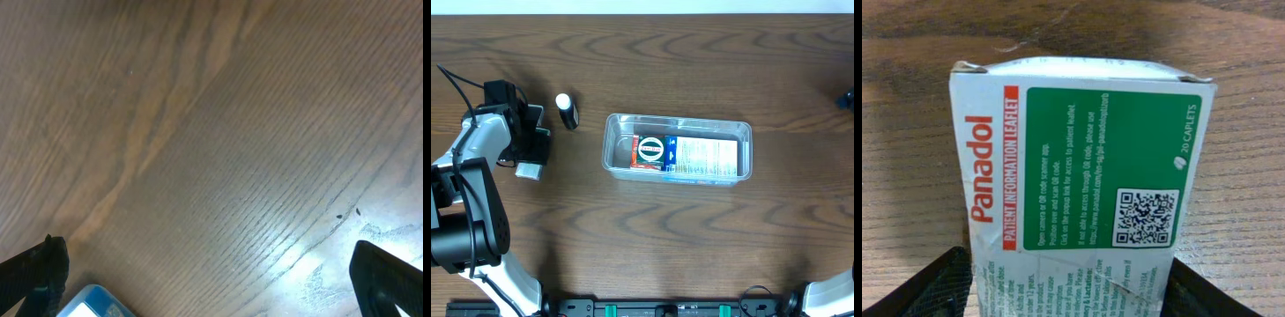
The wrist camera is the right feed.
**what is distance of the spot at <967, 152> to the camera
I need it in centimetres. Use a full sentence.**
The camera sees the spot at <967, 152> at a depth of 6.0 centimetres.

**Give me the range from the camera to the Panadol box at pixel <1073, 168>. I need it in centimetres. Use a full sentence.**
The Panadol box at pixel <1073, 168> is at a depth of 6.3 centimetres.

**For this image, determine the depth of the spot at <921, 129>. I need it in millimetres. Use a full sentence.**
The spot at <921, 129> has a depth from the camera of 86 millimetres.

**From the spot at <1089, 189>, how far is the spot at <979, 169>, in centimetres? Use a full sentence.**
The straight-line distance between the spot at <1089, 189> and the spot at <979, 169> is 2.5 centimetres.

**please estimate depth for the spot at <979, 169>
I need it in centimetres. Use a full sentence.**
The spot at <979, 169> has a depth from the camera of 6.1 centimetres.

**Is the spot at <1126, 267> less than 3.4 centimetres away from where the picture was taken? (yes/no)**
No.

